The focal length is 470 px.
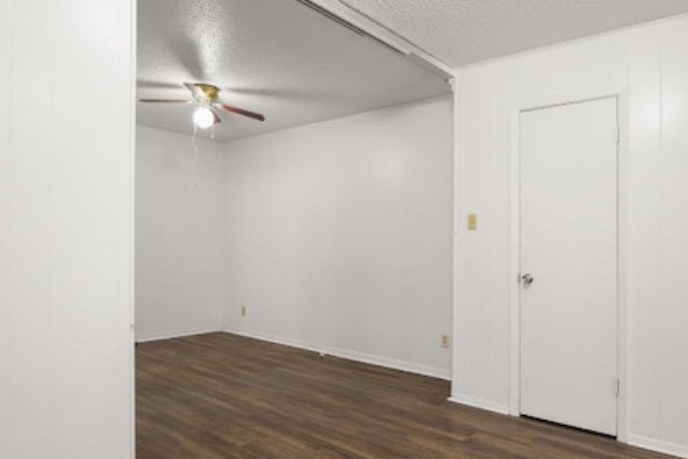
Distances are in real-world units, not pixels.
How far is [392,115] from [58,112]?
11.6ft

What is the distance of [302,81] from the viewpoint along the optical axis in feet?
13.5

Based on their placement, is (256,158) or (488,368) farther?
(256,158)

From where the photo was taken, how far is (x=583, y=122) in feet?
9.87

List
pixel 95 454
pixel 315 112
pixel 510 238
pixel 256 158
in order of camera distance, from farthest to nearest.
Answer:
pixel 256 158
pixel 315 112
pixel 510 238
pixel 95 454

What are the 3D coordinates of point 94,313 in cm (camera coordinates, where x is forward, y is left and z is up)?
(178, 90, -31)

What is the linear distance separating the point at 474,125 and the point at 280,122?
272 cm

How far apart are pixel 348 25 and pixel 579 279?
2.20m

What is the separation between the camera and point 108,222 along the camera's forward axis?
182cm

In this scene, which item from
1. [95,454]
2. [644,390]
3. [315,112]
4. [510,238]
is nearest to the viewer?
[95,454]

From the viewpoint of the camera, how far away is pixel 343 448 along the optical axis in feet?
8.99

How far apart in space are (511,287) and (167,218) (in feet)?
14.8

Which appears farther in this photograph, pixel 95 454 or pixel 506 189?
pixel 506 189

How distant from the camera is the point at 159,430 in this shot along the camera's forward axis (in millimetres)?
3084

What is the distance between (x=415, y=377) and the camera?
4290 millimetres

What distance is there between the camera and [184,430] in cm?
307

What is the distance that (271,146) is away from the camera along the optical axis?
20.1 ft

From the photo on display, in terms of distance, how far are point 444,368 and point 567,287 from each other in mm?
1630

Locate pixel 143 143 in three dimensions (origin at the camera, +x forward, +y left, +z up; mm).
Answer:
(5926, 2397, 1033)

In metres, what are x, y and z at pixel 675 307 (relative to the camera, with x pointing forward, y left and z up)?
(2.61, -1.99, -0.46)

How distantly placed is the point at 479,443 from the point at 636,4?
2.74m

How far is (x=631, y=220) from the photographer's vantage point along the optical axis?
9.12 ft

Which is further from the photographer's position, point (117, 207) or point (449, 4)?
point (449, 4)
